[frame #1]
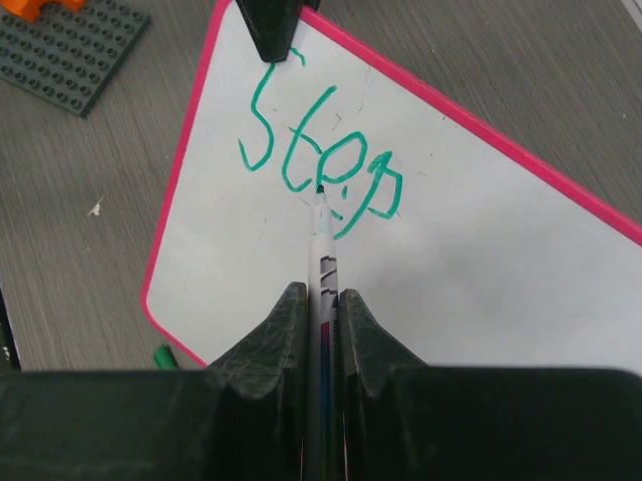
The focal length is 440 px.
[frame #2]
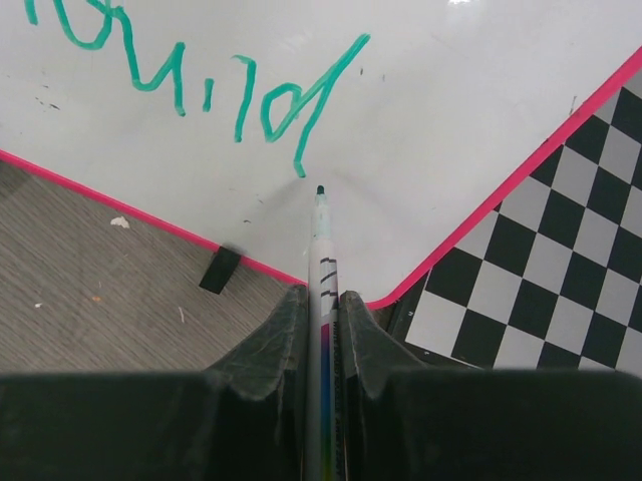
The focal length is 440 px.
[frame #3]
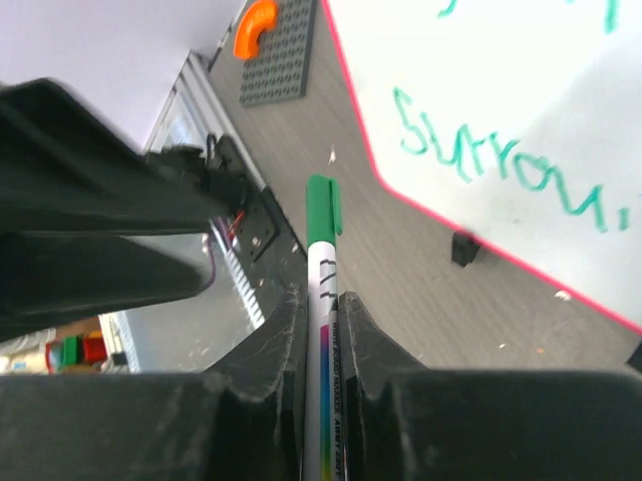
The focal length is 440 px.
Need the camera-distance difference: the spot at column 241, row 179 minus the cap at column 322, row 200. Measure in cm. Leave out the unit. 42.1
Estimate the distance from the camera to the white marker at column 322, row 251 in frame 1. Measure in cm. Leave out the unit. 15.2
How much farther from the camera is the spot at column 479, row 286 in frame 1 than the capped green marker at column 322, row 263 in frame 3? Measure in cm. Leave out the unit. 6.7
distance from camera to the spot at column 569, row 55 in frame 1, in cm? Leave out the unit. 46.1
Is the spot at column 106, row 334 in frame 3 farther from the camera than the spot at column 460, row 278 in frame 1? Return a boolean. true
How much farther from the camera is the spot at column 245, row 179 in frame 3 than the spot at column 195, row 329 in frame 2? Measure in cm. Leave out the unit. 32.6
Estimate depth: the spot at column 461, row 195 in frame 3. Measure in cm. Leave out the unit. 31.7
